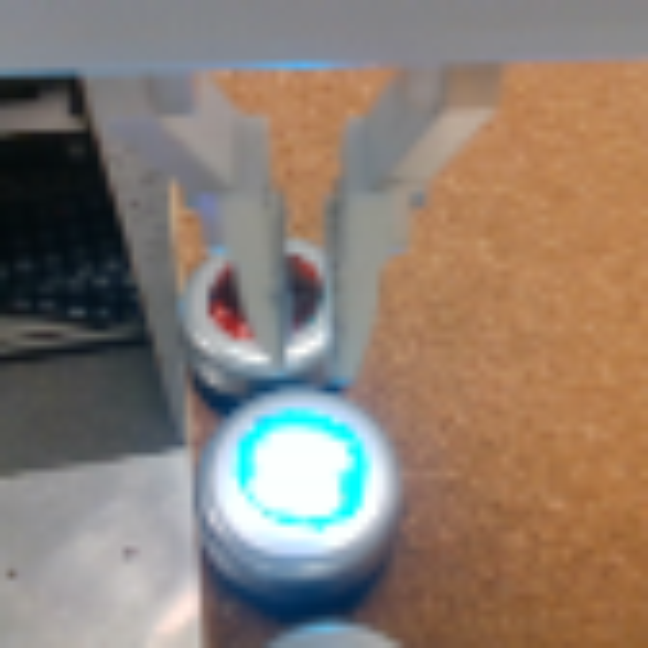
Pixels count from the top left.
Question: Now determine: the surface at (559, 412) or the surface at (158, 412), which is farther from the camera?
Answer: surface at (158, 412)

Question: What distance separates the surface at (96, 304) from the surface at (559, 412)? Use mm.
Answer: 1576

Question: How long would a straight line from the surface at (27, 358) to the surface at (613, 266) be? Use mm.
Answer: 1674

Question: At what distance from the camera does the surface at (96, 304) appear? Use mm.
Answer: 1772

Question: If I'm looking through this camera, how far away is the surface at (27, 358)? Use mm.
Answer: 1825

Question: the depth at the surface at (613, 266)? Use mm.
Answer: 360

